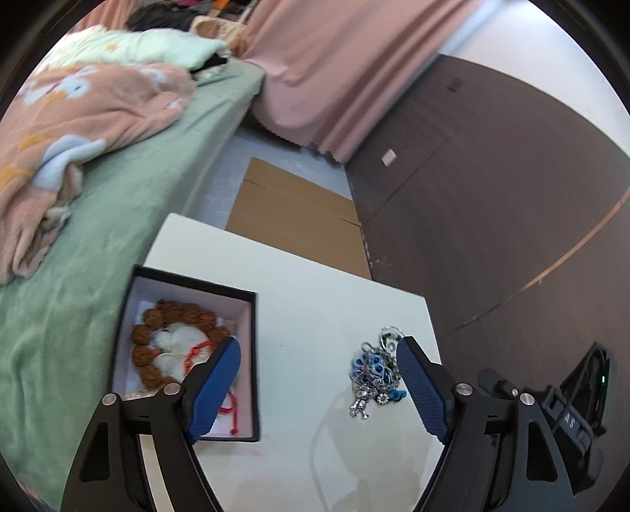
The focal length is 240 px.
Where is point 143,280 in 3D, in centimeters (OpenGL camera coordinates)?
(-12.8, -0.5, -14.7)

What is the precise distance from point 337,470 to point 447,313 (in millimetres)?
661

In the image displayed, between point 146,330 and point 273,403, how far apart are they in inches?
5.00

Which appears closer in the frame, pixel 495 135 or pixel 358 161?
pixel 495 135

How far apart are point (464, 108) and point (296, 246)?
1010 mm

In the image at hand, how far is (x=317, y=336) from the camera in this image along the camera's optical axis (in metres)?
0.26

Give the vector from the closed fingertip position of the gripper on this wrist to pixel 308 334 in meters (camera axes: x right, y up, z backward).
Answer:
(-0.009, -0.031, -0.127)

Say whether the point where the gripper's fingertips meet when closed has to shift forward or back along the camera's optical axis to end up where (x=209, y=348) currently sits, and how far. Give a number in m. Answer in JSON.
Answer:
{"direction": "forward", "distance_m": 0.055}

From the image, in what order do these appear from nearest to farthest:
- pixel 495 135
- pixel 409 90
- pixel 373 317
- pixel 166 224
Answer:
pixel 166 224 → pixel 373 317 → pixel 495 135 → pixel 409 90

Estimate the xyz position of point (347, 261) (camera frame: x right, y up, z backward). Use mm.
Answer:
(135, 54, -1072)

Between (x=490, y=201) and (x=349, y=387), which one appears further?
(x=490, y=201)

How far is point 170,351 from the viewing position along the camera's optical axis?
16.2cm

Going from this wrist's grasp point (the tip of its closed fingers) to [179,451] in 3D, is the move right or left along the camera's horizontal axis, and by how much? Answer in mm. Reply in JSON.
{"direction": "left", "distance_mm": 37}

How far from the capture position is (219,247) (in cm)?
25.4

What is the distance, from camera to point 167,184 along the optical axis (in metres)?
0.27

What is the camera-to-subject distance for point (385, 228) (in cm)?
109.7

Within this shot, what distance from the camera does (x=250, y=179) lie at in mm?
1047

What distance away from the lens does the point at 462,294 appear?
26.24 inches

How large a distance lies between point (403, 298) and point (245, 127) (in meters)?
1.46

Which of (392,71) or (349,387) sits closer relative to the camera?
(349,387)

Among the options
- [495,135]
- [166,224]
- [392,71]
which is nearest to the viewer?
[166,224]

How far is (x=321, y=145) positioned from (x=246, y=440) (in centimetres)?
163.0

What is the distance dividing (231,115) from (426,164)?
2.720ft

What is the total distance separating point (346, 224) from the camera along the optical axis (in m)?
1.24

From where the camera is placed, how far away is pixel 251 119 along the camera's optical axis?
1262mm

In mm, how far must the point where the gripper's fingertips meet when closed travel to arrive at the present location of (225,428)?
122

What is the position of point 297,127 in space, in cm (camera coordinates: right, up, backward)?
(-11.8, 85.9, -124.1)
